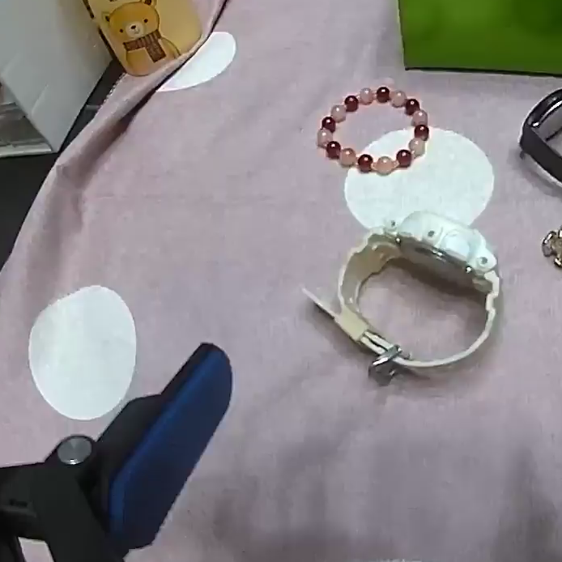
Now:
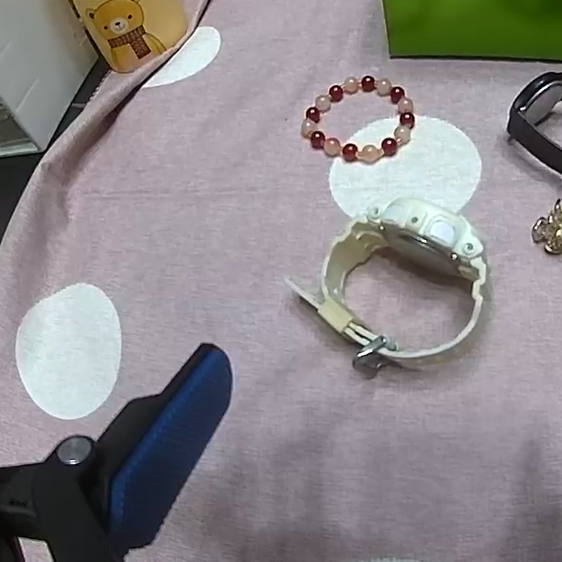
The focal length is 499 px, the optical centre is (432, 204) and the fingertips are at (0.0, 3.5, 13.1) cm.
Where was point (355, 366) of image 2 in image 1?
[370, 374]
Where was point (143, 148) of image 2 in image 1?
[157, 154]
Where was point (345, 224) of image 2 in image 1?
[361, 235]
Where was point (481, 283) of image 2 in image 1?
[494, 296]
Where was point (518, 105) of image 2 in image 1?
[531, 121]
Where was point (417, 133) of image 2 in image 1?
[431, 145]
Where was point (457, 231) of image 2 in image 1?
[472, 245]
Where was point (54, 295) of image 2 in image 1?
[68, 297]
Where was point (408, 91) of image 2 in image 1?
[423, 103]
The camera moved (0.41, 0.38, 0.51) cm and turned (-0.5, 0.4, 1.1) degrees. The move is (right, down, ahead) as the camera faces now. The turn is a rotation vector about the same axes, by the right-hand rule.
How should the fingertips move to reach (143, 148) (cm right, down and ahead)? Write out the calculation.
Match in image 1: (157, 154)
Lens distortion: too large to triangulate
Depth ≈ 25.2 cm
Right of the camera ≈ -16.7 cm
Down from the camera ≈ -3.2 cm
From the fingertips = (right, down, depth) - fingertips = (-16.7, -3.2, 25.2) - (0.0, 3.5, 13.1) = (-16.7, -6.7, 12.1) cm
Would closing now pinch that exact spot? no
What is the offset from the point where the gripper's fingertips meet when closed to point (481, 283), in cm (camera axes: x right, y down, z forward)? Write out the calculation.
Match in image 1: (494, 296)
Lens distortion: small
Without the rotation = (494, 296) rotated by (0.5, -0.4, -1.1) degrees = (492, 290)
Parallax in x = 492 - 481 = 11 px
Pixels from centre = 492 - 432 = 60 px
Depth = (focal length * move right - pixels from centre * move ahead) / parallax = (499 * 0.41 - 60 * 0.51) / 11 = (204.59 - 30.6) / 11 = 173.99 / 11 = 15.8 cm
Right of the camera = (x - centre x) * depth / focal length = (481 - 432) * 15.8 / 499 = 1.6 cm
Down from the camera = (y - centre y) * depth / focal length = (283 - 204) * 15.8 / 499 = 2.5 cm
From the fingertips = (right, down, depth) - fingertips = (1.6, 2.5, 15.8) - (0.0, 3.5, 13.1) = (1.6, -1.0, 2.7) cm
Would closing now pinch that exact spot? no
